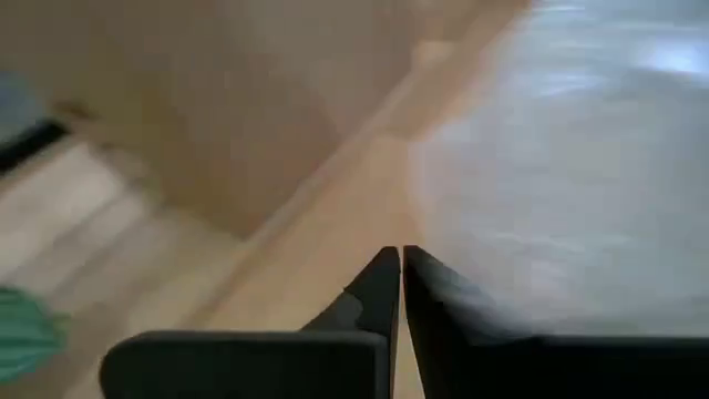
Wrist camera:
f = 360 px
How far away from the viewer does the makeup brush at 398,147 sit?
no makeup brush in view

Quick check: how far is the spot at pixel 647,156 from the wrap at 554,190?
roughly 8.0 cm

